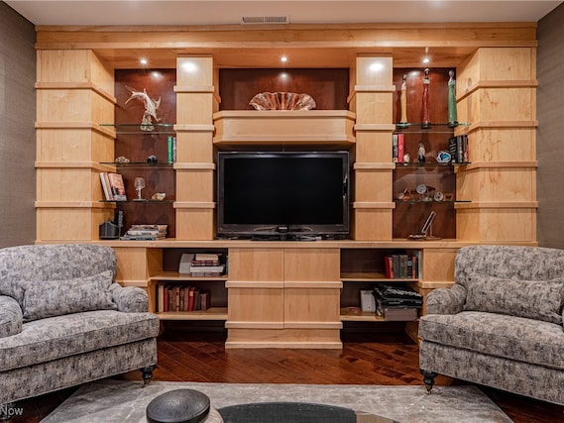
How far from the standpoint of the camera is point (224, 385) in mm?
2457

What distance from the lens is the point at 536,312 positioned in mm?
2384

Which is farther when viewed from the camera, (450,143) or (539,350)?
(450,143)

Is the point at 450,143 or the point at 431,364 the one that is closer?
the point at 431,364

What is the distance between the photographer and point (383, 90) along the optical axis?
3257 mm

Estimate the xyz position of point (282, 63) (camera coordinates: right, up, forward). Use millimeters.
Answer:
(1, 1437, 3574)

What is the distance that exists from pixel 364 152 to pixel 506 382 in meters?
2.00

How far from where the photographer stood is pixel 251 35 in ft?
10.6

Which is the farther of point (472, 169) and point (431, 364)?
point (472, 169)

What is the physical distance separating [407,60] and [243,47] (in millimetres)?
1545

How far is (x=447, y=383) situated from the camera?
251 centimetres

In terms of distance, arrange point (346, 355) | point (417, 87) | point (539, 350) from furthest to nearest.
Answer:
1. point (417, 87)
2. point (346, 355)
3. point (539, 350)

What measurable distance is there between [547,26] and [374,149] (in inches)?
67.4

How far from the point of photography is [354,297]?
3.59 meters

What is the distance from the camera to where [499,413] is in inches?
83.4

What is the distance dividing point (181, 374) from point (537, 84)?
3720mm

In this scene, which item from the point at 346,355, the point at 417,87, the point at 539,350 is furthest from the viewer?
the point at 417,87

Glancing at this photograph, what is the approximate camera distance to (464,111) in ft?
11.3

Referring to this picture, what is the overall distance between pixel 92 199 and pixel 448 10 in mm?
3418

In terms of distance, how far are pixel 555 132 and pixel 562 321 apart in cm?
155

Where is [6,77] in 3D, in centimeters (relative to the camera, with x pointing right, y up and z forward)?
(-216, 105, 290)

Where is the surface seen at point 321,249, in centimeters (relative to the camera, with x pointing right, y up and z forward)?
(34, -32, 317)

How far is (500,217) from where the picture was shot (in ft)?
10.4
